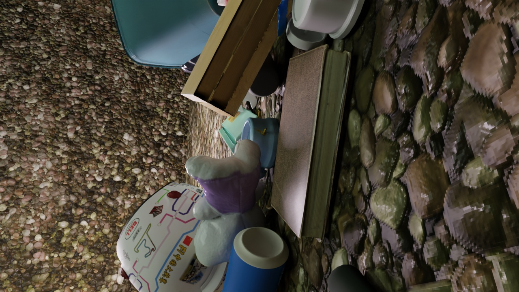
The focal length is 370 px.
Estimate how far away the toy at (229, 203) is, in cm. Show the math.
Edges: (202, 155), (214, 265)
Real size ~ 17.5 cm
Apparent size = sqrt((214 - 202)**2 + (265 - 155)**2) = 111 px
Depth = focal length * real size / apparent size = 370 * 17.5 / 111 = 58.3 cm
